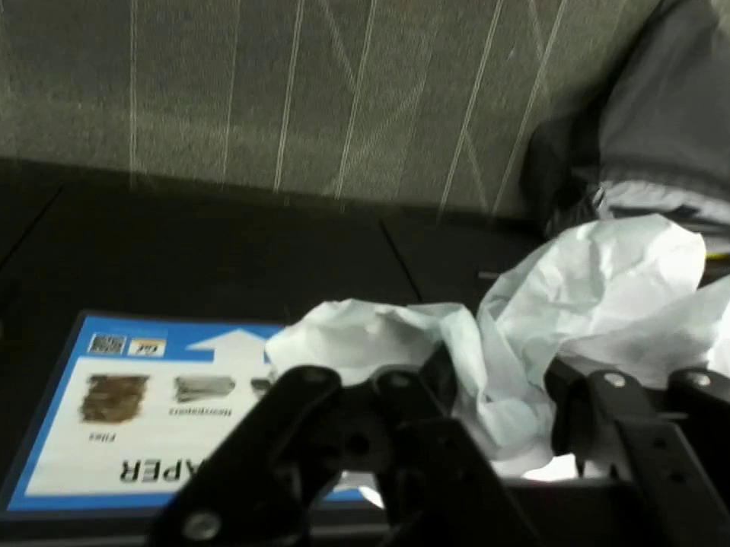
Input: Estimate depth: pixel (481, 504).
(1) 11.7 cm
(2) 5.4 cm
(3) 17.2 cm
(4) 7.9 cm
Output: (4) 7.9 cm
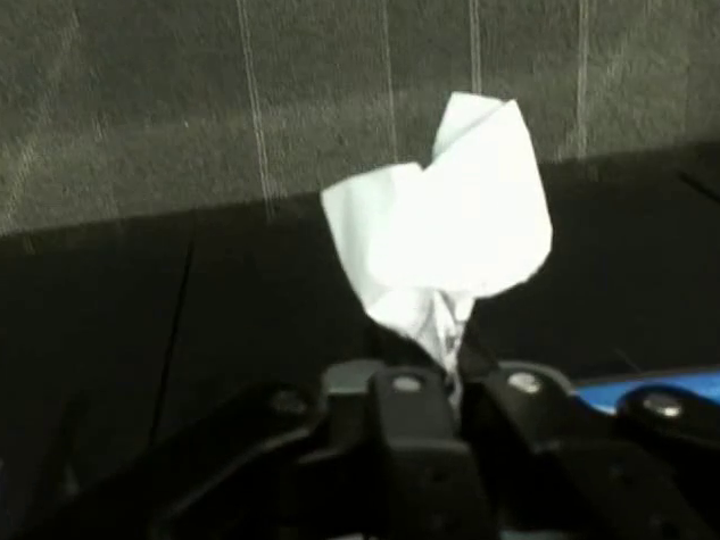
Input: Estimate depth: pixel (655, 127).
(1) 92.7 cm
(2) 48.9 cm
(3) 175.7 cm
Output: (1) 92.7 cm
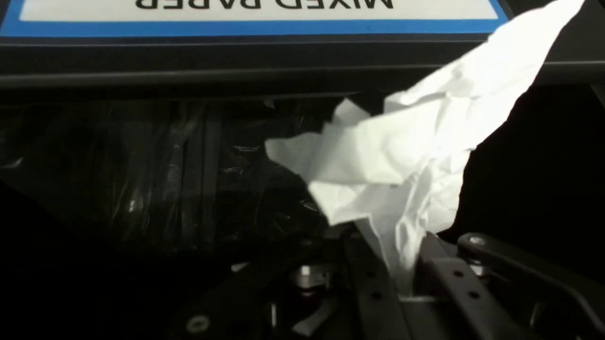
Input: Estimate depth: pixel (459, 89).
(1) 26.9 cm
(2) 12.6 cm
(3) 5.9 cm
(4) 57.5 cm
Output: (2) 12.6 cm
